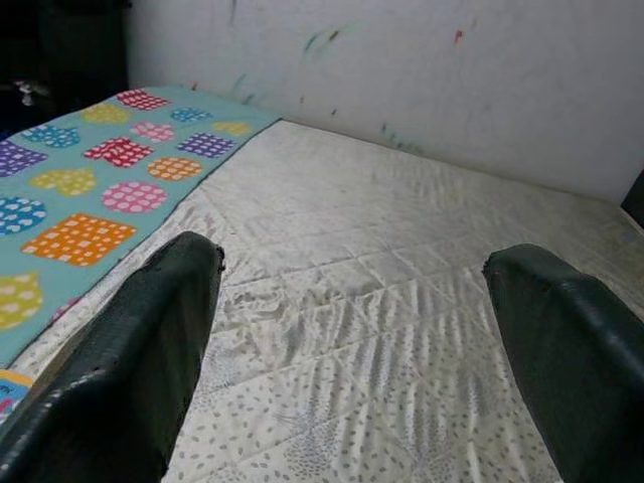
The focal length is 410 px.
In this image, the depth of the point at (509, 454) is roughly 529 millimeters.
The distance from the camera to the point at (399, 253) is 877 millimeters.
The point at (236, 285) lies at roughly 700 millimeters from the camera.
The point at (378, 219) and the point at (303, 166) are 300 millimeters apart.
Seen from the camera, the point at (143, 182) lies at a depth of 920 millimeters.
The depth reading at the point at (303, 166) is 1156 millimeters.
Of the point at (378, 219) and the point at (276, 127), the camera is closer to the point at (378, 219).
